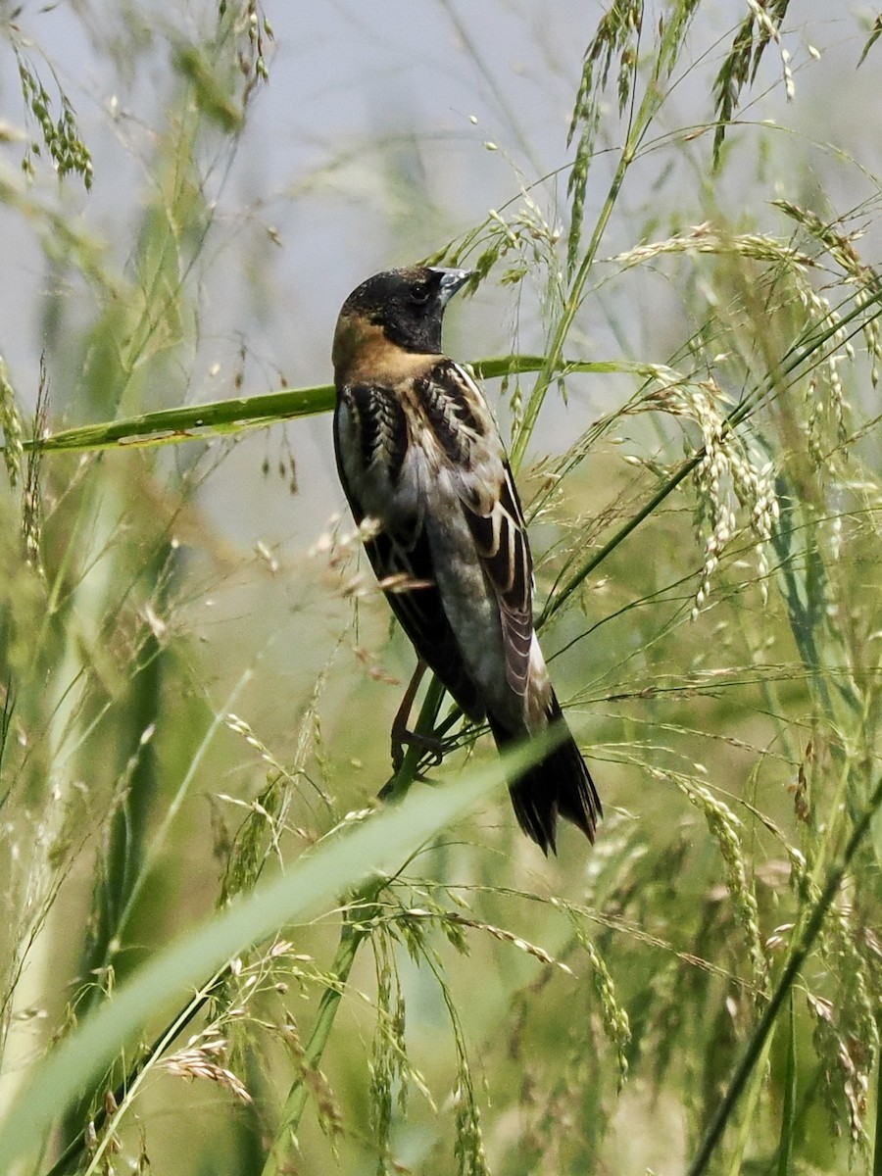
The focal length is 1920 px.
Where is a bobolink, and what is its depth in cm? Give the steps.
Location: (451, 525)
Edge pixels: (366, 281), (554, 846)
Size in pixels = sqrt((554 - 366)**2 + (846 - 281)**2) = 595 px
Physical size ~ 15.7 cm
Depth = focal length * physical size / size in pixels = 1920 * 15.7 / 595 = 50.7 cm
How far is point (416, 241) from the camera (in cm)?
56.0
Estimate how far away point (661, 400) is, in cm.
40.9
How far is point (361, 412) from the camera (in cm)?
54.4
